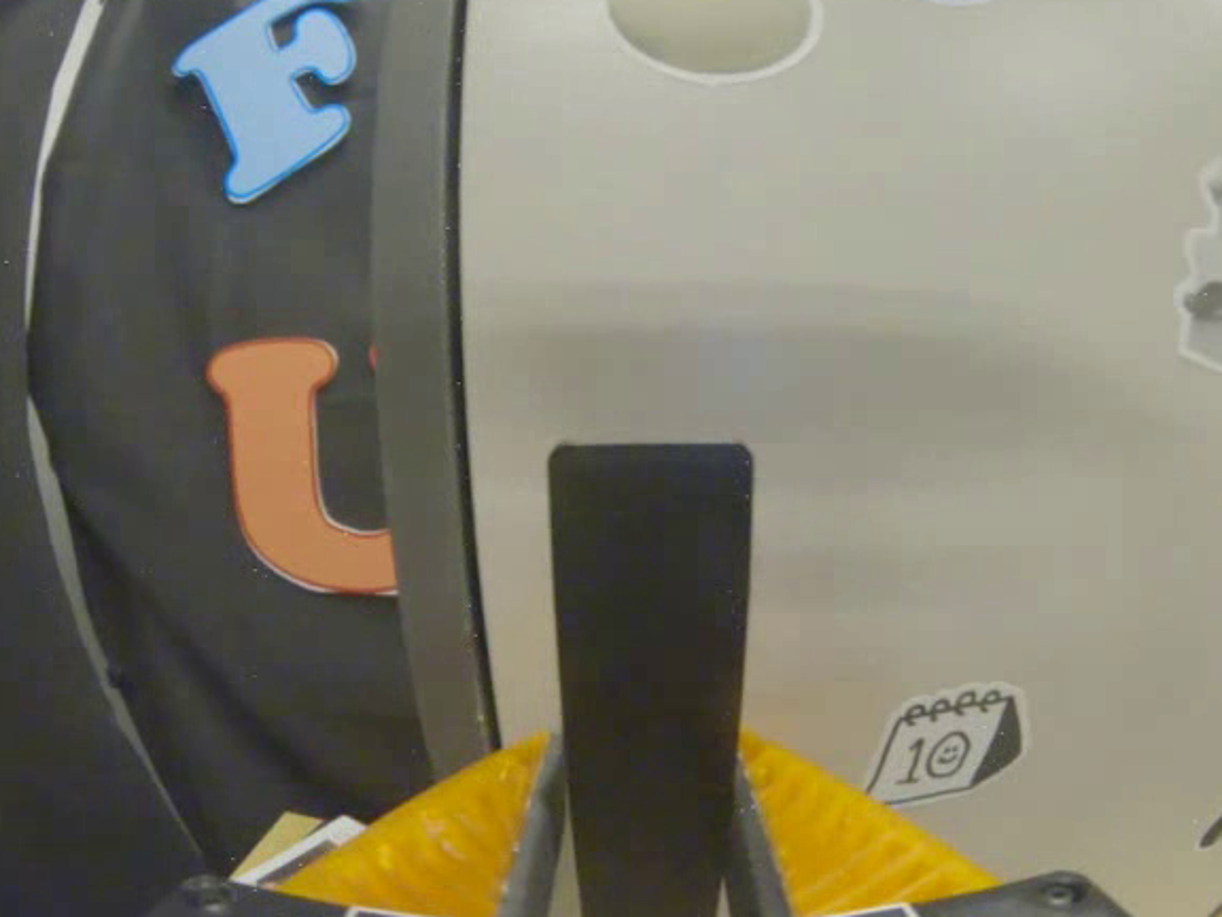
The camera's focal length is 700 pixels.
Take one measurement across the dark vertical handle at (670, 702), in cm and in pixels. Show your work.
Physical size ≈ 3.0 cm
Edges: (561, 702), (739, 702)
Size in the image = 739 - 561 = 178 px
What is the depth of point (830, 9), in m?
0.109
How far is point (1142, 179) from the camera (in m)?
0.110
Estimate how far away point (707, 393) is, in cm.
13.4
